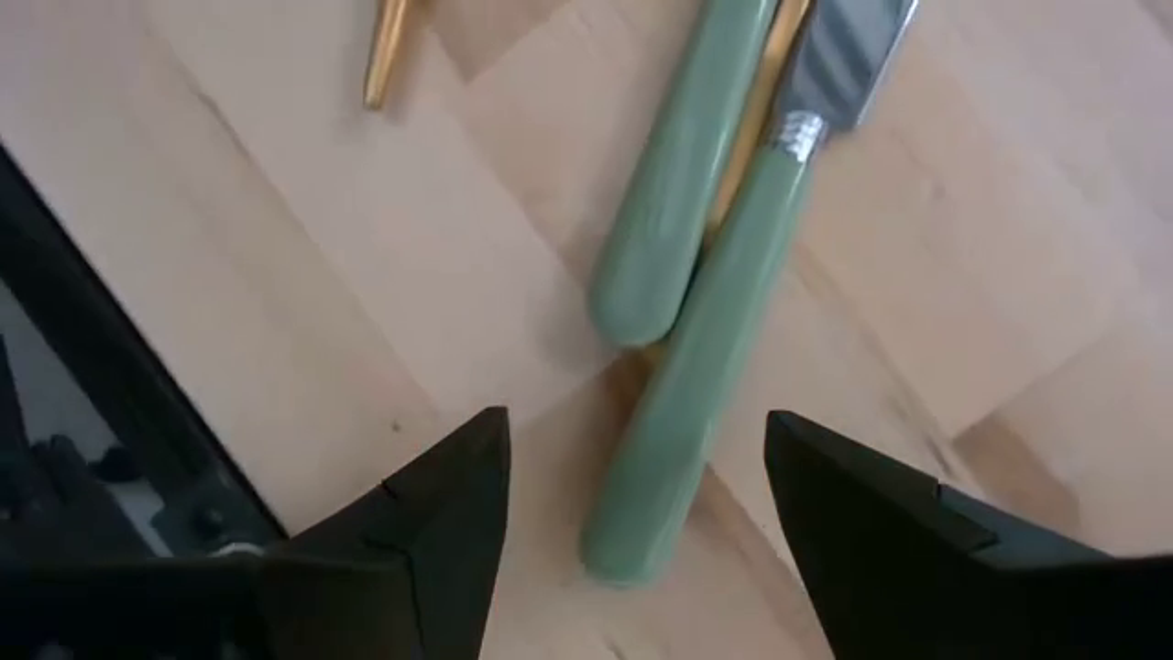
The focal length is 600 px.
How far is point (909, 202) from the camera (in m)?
0.12
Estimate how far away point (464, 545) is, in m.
0.08
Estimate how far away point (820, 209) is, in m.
0.13
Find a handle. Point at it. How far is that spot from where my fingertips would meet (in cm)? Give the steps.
Where the fingertips would meet: pixel (655, 430), depth ≈ 10.9 cm
Handle: pixel (653, 241), depth ≈ 13.0 cm
Ahead = object depth - fingertip depth = 13.0 - 10.9 = 2.1 cm
Right of the fingertips ≈ 0.1 cm
Down from the fingertips ≈ -3.8 cm
Total distance = √(ahead² + right² + down²) = √(2.1² + 0.1² + (-3.8)²) = 4.3 cm
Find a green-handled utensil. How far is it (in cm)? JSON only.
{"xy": [746, 239], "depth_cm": 12.8}
